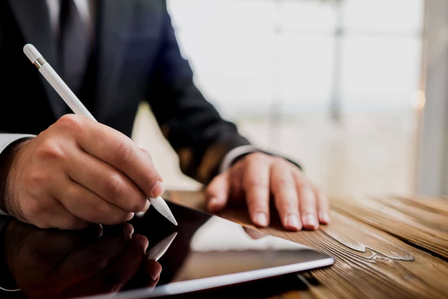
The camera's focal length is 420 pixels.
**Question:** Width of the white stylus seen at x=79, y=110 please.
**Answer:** 0.3 in.

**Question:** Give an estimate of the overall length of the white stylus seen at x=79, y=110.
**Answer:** 6.4 in.

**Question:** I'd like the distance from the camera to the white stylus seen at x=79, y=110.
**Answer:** 11.5 in.

